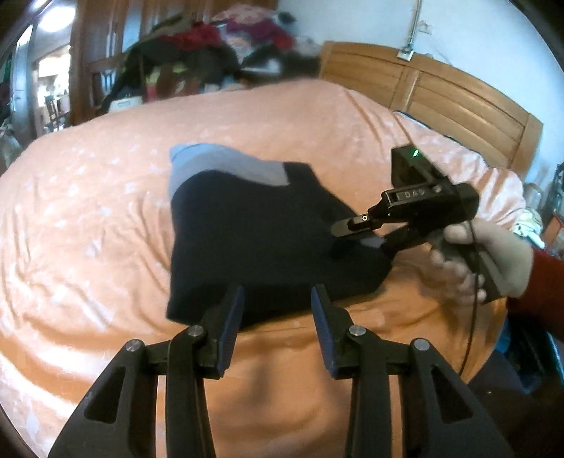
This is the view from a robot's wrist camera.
Find a wooden headboard and give the pixel. Answer: [441, 94]
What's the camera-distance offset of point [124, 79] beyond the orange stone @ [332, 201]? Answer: No orange stone in this image
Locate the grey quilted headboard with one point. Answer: Not in frame
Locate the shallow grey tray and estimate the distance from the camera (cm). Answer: Not in frame
is point [377, 169] closer than 40 centimeters to the camera Answer: Nope
